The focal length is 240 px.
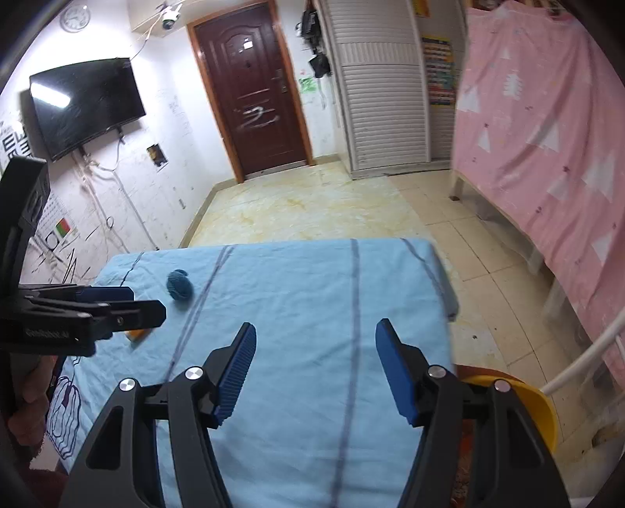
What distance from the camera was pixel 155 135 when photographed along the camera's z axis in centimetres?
139.7

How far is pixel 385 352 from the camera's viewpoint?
102mm

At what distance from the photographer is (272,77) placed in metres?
1.83

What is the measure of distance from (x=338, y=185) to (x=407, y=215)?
29.54 inches

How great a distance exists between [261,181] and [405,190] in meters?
1.50

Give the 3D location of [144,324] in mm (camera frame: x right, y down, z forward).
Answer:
(-110, 38, 125)

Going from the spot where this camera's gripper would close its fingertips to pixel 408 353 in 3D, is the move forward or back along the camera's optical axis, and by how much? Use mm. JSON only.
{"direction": "back", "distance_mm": 41}

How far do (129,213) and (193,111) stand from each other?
1.49 metres

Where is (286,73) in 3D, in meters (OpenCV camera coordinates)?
(-0.265, -1.905, 1.793)

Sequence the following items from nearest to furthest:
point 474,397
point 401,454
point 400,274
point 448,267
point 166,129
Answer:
point 474,397 → point 401,454 → point 400,274 → point 448,267 → point 166,129

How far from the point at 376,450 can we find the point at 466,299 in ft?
3.69

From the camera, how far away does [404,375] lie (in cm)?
7.8

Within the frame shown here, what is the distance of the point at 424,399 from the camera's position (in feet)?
0.22

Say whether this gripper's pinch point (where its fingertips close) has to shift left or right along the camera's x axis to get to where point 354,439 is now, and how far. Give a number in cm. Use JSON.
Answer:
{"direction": "right", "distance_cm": 2.5}

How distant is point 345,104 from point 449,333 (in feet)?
6.35

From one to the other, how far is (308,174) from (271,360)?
7.780 ft

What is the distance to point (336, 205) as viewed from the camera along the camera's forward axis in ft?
5.88

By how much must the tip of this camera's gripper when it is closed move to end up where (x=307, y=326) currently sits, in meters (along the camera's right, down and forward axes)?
(-0.007, 0.015, 0.071)

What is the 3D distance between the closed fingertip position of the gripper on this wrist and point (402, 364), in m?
0.06

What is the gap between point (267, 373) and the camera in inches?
6.87

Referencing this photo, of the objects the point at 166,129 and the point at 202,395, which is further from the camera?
the point at 166,129

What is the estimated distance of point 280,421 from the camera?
0.14 m

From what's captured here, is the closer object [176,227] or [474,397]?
[474,397]

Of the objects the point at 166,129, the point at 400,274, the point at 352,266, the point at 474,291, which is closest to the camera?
the point at 400,274

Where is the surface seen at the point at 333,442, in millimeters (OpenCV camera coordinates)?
(13, 117, 127)

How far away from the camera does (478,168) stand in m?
1.15

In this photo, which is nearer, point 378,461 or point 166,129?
point 378,461
